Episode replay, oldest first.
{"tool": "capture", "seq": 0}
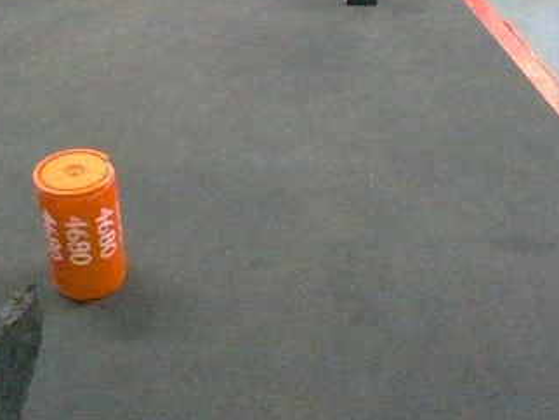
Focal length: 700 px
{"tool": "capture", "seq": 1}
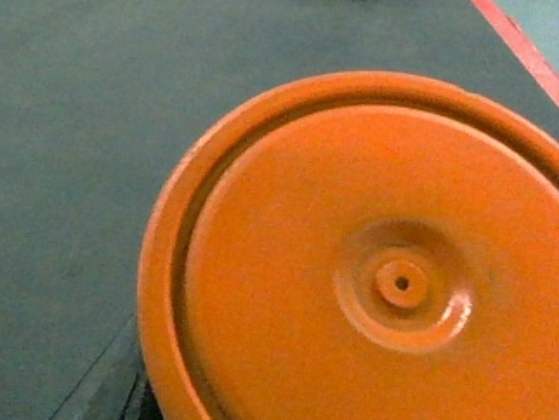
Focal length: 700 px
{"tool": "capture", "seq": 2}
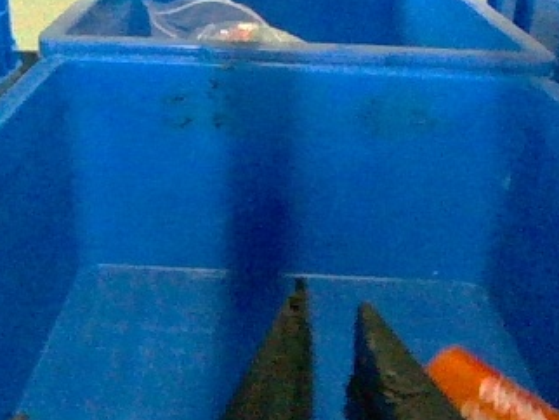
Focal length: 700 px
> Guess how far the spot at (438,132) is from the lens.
Somewhere near 18.1 inches.
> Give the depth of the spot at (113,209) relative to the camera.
The camera is 18.6 inches from the spot at (113,209).
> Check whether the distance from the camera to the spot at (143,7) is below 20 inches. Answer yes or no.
No
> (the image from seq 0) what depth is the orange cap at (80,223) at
About 15.0 inches from the camera.
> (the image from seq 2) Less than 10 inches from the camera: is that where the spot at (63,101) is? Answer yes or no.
No
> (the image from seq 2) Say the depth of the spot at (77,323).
Estimated at 17.5 inches.
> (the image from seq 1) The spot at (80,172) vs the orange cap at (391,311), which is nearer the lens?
The orange cap at (391,311), it seems.
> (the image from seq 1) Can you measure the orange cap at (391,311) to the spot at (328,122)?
The distance is about 0.7 inches.
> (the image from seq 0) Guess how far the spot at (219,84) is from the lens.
It's roughly 27.0 inches from the lens.
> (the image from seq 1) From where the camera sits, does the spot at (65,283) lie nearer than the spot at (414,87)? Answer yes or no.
No
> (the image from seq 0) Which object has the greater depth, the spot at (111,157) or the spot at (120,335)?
That would be the spot at (111,157).
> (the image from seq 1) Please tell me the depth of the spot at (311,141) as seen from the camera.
Somewhere near 2.7 inches.
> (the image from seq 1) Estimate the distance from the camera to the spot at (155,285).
Around 2.6 inches.
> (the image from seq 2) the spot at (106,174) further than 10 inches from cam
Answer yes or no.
Yes
